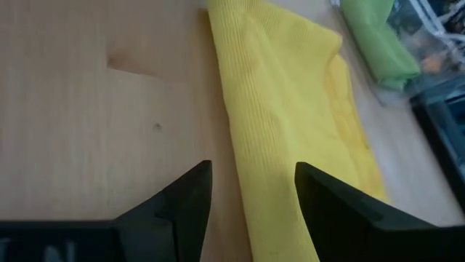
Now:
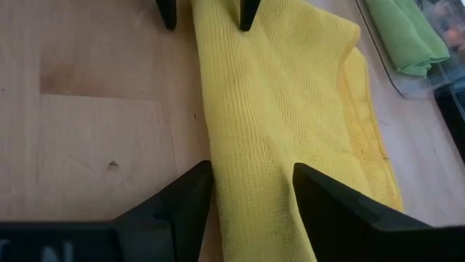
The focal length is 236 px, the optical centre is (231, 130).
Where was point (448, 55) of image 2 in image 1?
[419, 72]
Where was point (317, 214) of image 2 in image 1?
on the gripper
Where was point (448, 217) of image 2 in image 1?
[425, 209]
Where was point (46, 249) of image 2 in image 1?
on the gripper
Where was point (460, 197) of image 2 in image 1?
[436, 194]
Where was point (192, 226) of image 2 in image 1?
on the gripper
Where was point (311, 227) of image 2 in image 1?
on the gripper
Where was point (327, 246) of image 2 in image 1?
on the gripper
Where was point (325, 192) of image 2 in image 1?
on the gripper
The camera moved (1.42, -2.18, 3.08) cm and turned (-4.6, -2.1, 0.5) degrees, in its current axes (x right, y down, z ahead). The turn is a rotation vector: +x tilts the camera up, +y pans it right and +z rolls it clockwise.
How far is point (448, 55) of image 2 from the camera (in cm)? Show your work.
Same point in image 1: (419, 72)
Lens distortion: small
Corrected for the turn = (419, 72) rotated by (4.6, 2.1, -0.5) degrees = (438, 47)
Disparity in x = 438 − 448 = -10 px
Pixels from centre = 438 − 231 = 207 px
Depth = (focal length × move right − pixels from centre × move ahead) ÷ disparity = (236 × 1.42 − 207 × 3.08) ÷ (-10) = (335.12 − 637.56) ÷ (-10) = -302.44 ÷ (-10) = 30.2 cm
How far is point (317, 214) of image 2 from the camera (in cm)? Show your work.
Same point in image 1: it moves with the camera, so can't triangulate
Estimated depth ≈ 8.1 cm
